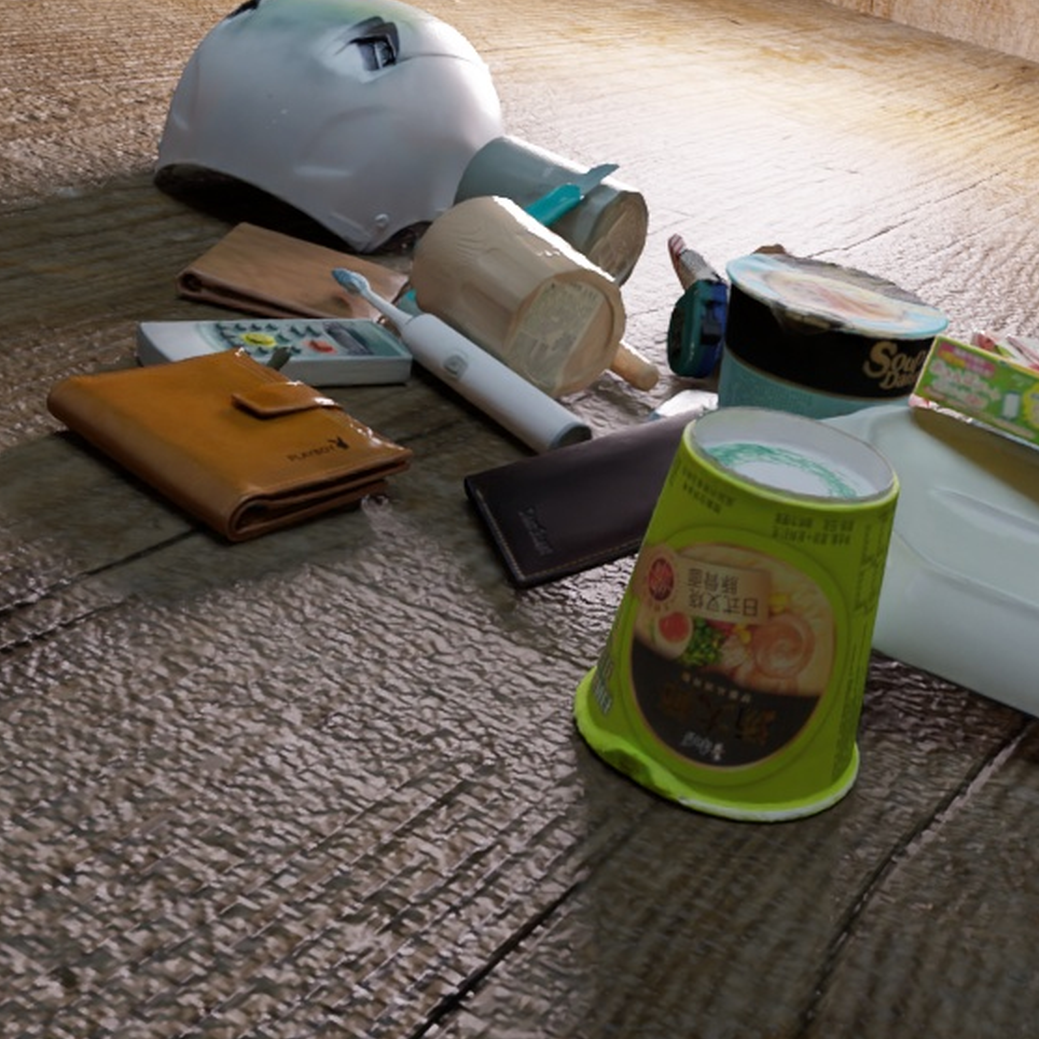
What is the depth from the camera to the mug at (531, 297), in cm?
97.2
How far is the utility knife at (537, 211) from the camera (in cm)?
104.4
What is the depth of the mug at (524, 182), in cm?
111.0
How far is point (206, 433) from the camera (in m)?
0.76
